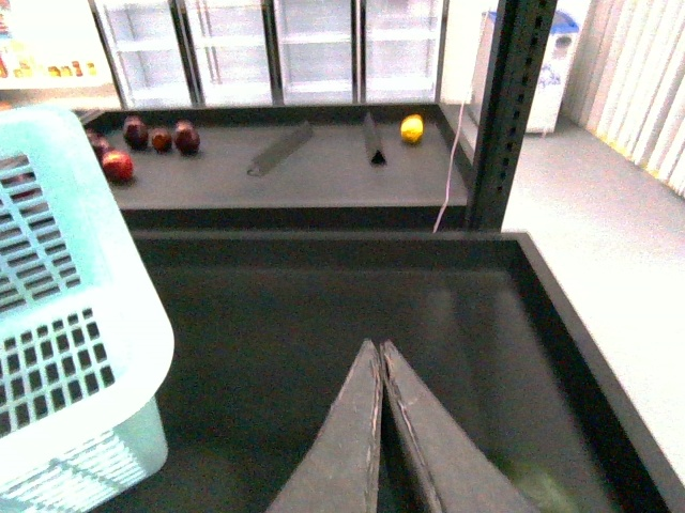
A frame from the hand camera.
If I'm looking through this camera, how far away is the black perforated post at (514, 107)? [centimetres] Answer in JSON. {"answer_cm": 63.8}
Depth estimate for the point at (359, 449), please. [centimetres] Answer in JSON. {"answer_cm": 6.6}
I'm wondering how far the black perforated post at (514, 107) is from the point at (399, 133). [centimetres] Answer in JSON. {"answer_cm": 75.4}
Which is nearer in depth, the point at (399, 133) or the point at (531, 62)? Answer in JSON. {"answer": "point at (531, 62)"}
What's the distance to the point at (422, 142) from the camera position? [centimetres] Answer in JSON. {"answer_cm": 128.3}
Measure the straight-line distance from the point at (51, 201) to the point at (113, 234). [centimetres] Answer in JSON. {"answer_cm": 16.3}
